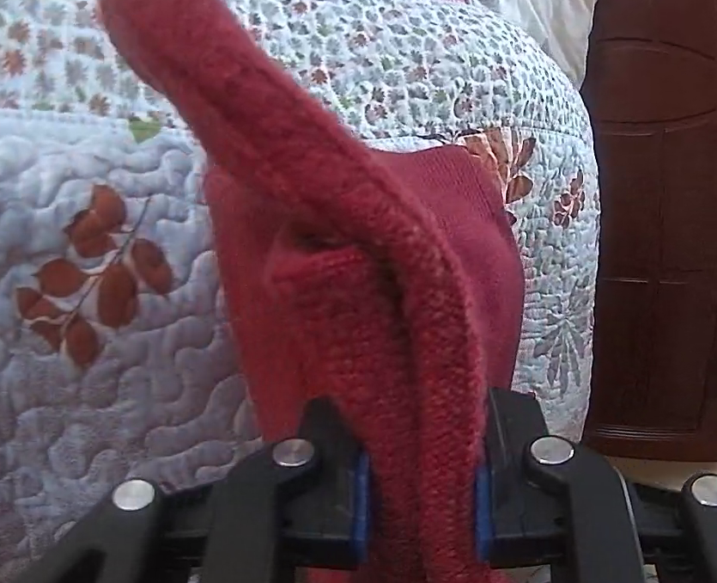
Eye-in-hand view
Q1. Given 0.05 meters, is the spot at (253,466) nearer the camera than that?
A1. nope

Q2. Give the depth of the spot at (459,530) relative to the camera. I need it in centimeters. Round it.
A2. 9 centimeters from the camera.

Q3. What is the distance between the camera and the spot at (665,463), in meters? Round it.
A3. Around 1.19 meters.

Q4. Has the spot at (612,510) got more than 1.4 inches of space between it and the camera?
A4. yep

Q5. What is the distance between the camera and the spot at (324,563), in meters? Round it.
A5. I'd estimate 0.08 meters.

